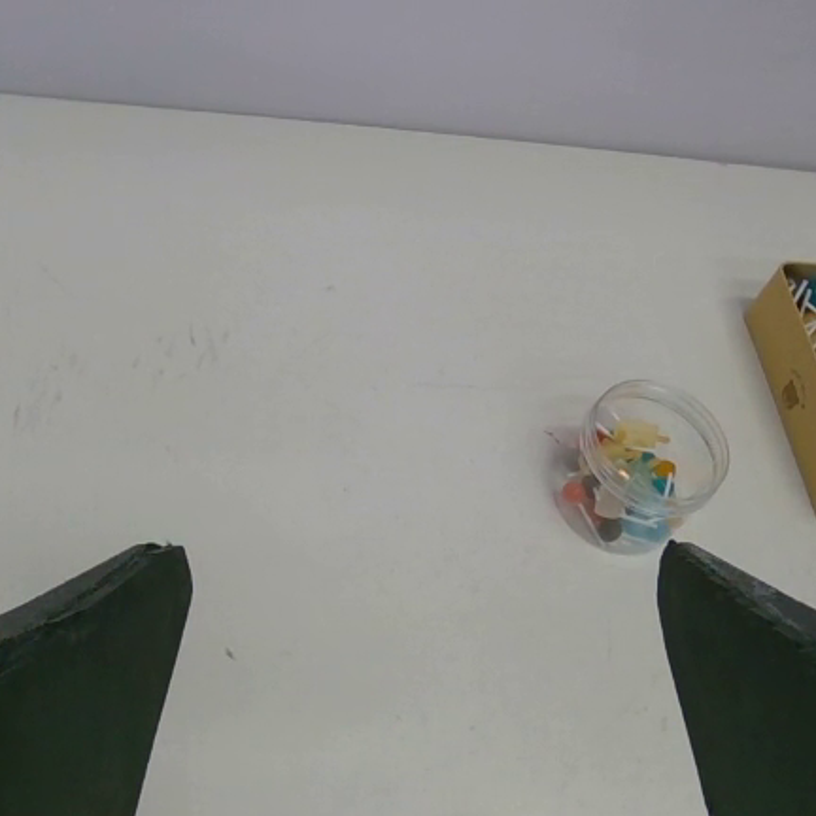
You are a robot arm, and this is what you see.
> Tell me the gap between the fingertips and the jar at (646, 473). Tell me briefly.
Right now, the jar at (646, 473) is 13.1 inches from the gripper tips.
